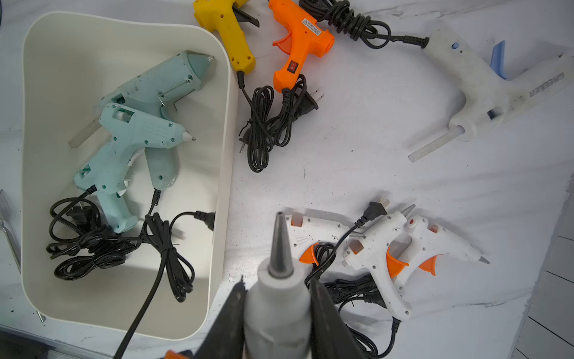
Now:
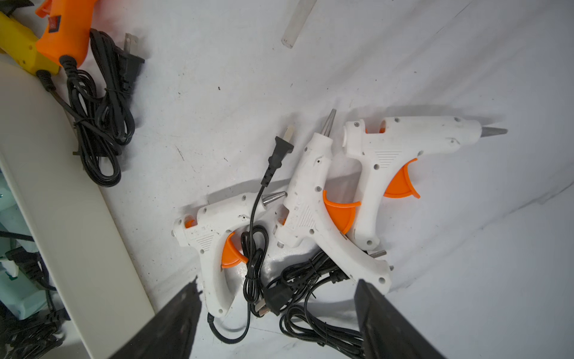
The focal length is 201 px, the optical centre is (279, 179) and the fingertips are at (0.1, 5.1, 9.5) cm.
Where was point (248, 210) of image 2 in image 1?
[340, 235]
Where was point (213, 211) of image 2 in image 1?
[315, 224]
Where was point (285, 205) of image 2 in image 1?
[362, 243]
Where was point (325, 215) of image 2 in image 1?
[385, 261]
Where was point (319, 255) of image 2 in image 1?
[363, 281]
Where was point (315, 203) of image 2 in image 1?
[383, 252]
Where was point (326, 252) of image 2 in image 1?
[377, 283]
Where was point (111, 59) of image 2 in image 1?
[302, 98]
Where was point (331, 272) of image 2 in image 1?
[364, 294]
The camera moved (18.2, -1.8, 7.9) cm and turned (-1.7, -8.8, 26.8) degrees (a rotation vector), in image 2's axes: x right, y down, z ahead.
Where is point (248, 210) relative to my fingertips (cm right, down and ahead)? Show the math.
In image 1: (340, 235)
Lens distortion: small
Without the rotation = (340, 235) rotated by (1.7, 8.8, -26.8) degrees = (393, 190)
Shift in x = 393 - 248 = 145 px
Pixels from centre = 393 - 279 = 114 px
Depth = (focal length · move right - pixels from centre · move ahead) / shift = (201 · 18.2 - 114 · 7.9) / 145 = (3658.2 - 900.6) / 145 = 2757.6 / 145 = 19.0 cm
Right of the camera ≈ -2.9 cm
Down from the camera ≈ 2.7 cm
From the fingertips = (right, down, depth) - fingertips = (-2.9, 2.7, 19.0) - (0.1, 5.1, 9.5) = (-3.0, -2.4, 9.5) cm
Would the fingertips close on that exact spot? no
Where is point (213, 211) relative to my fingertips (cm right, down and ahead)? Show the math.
In image 1: (315, 224)
Lens distortion: small
Without the rotation = (315, 224) rotated by (1.7, 8.8, -26.8) degrees = (363, 191)
Shift in x = 363 - 213 = 150 px
Pixels from centre = 363 - 279 = 84 px
Depth = (focal length · move right - pixels from centre · move ahead) / shift = (201 · 18.2 - 84 · 7.9) / 150 = (3658.2 - 663.6) / 150 = 2994.6 / 150 = 20.0 cm
Right of the camera ≈ -6.6 cm
Down from the camera ≈ 3.0 cm
From the fingertips = (right, down, depth) - fingertips = (-6.6, 3.0, 20.0) - (0.1, 5.1, 9.5) = (-6.7, -2.1, 10.5) cm
Would the fingertips close on that exact spot? no
